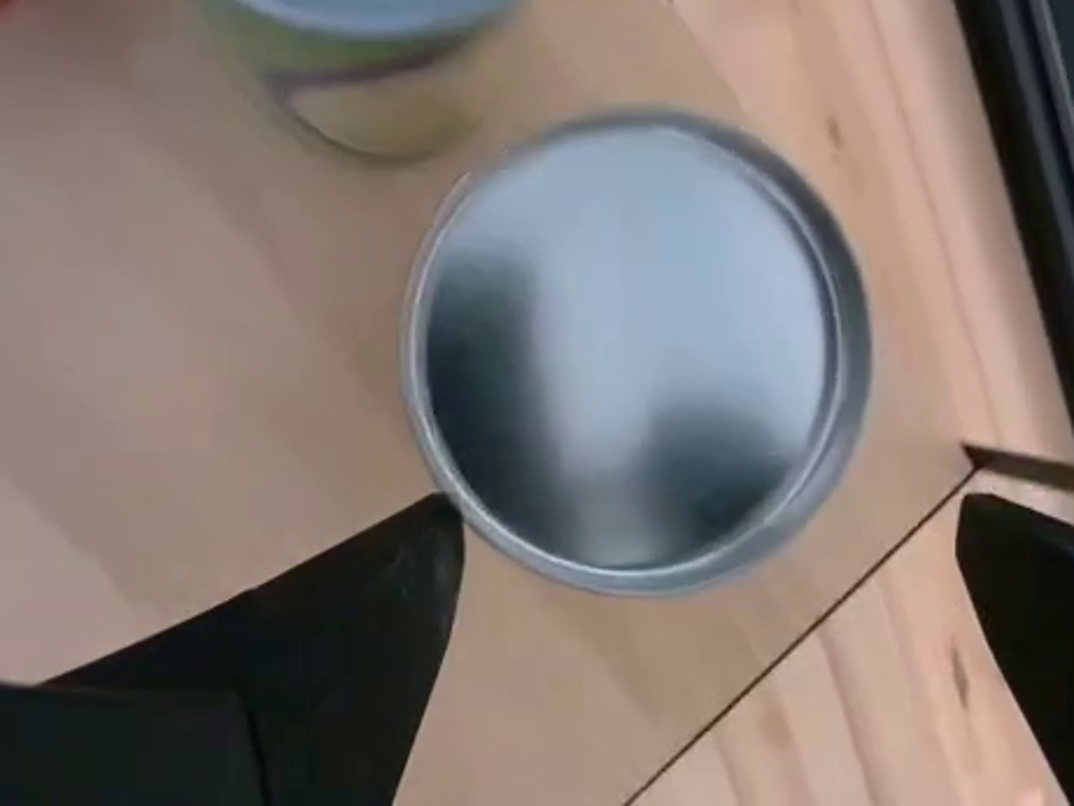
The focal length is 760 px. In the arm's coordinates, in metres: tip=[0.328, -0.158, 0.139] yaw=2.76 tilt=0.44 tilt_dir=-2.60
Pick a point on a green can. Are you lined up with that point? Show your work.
Green can: at (355, 38)
Where the gripper would land: (584, 452)
Offset right in the picture ≈ -0.052 m
Offset up in the picture ≈ 0.072 m
Picture right, in the arm's axes = (cos(yaw), sin(yaw)) = (cos(2.76), sin(2.76)) = (-0.928, 0.372)
Picture up, in the arm's axes = (-sin(yaw), cos(yaw)) = (-0.372, -0.928)
Move = offset right · picture right + offset up · picture up = -0.052 · (-0.928, 0.372) + 0.072 · (-0.372, -0.928) = (0.021, -0.086) m
Target = tip + move = (0.328, -0.158) + (0.021, -0.086) = (0.349, -0.244) m
Distance to move = √(0.021² + (-0.086)²) = 0.089 m
Lined up (within 0.02 m)? 0.089 ≥ 0.02, so no
